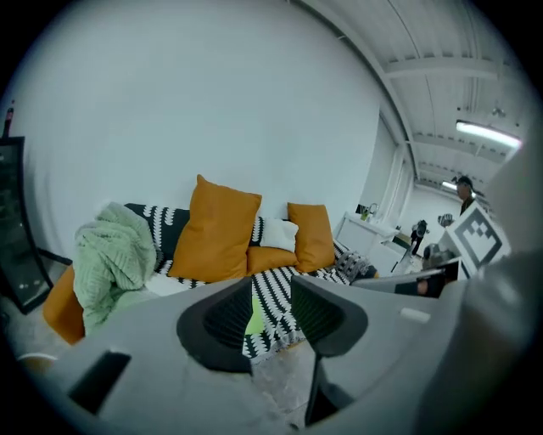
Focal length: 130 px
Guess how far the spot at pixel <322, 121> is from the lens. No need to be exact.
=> 88 centimeters
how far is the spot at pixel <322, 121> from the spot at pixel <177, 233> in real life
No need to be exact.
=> 131 centimeters
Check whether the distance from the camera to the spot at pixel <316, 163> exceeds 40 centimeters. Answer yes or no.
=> yes
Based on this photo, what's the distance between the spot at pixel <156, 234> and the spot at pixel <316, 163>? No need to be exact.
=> 120 centimeters
